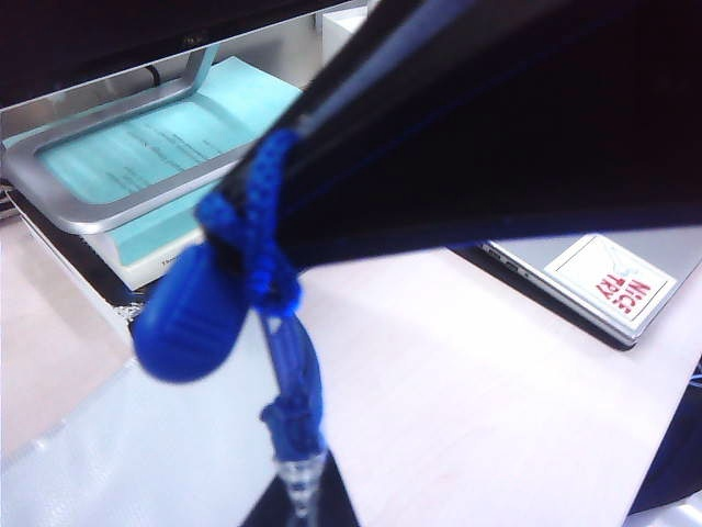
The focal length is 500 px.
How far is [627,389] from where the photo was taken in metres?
0.408

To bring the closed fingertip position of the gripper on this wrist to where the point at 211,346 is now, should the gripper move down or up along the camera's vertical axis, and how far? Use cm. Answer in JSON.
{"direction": "up", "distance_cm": 2.6}

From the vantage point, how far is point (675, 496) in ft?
3.298

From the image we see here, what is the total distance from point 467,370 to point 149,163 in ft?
1.025

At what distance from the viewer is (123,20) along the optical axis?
1.107 feet

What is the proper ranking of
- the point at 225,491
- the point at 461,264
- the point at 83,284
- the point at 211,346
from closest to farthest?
the point at 211,346 → the point at 225,491 → the point at 83,284 → the point at 461,264

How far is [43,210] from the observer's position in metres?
0.369

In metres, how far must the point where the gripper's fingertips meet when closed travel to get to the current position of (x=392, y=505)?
0.266

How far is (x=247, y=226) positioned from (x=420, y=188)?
0.025 m

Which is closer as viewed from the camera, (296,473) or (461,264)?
(296,473)

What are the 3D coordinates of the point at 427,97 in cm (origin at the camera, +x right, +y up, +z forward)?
(0.8, 2.1, 6.2)

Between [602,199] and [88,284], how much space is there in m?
0.400

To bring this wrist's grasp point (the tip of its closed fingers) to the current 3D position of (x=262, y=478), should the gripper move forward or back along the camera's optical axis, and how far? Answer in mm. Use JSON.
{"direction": "forward", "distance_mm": 241}

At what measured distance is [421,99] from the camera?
62 mm

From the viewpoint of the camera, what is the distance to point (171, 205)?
380mm

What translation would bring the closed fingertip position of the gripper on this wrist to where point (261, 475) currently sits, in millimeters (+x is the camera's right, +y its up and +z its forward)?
(-57, -104, 242)

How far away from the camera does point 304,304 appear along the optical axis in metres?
0.445

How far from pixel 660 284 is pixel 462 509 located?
29.1cm

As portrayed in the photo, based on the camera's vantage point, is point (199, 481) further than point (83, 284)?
No

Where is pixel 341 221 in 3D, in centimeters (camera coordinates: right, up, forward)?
(-0.3, 0.6, 7.0)

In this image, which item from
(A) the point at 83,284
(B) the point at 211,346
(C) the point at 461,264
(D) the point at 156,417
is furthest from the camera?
(C) the point at 461,264

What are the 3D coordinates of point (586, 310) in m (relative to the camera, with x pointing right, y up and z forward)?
(0.199, -0.040, 0.440)

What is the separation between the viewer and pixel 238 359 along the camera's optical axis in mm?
400

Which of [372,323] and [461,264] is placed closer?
[372,323]

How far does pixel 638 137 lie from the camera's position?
73 millimetres

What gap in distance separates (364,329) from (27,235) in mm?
337

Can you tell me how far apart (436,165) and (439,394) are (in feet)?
1.132
